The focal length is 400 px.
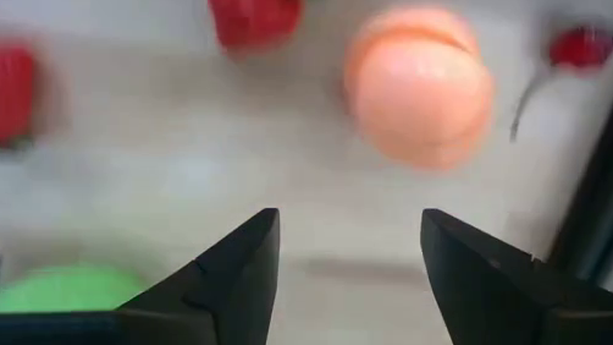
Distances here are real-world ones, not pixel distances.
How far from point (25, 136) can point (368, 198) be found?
0.138 m

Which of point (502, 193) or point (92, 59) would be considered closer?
point (92, 59)

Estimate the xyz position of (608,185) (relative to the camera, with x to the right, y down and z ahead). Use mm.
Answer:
(136, 6, 173)

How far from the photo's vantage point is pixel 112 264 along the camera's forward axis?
18.7 centimetres

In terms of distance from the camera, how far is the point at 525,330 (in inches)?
2.48

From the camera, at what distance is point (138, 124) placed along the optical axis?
16.1 centimetres

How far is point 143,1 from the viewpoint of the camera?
0.142 metres

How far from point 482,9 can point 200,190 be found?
0.137 metres

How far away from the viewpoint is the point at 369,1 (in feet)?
0.482

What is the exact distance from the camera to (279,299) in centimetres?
20.3

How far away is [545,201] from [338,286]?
0.364 feet

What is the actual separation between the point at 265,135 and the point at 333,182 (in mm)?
37

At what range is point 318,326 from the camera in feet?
0.698

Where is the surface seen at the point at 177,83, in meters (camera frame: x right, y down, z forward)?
(-0.050, -0.034, 0.155)

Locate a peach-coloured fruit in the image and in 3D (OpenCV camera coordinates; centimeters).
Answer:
(419,86), at (3.3, -2.5, 11.4)

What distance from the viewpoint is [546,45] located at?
15.9 centimetres
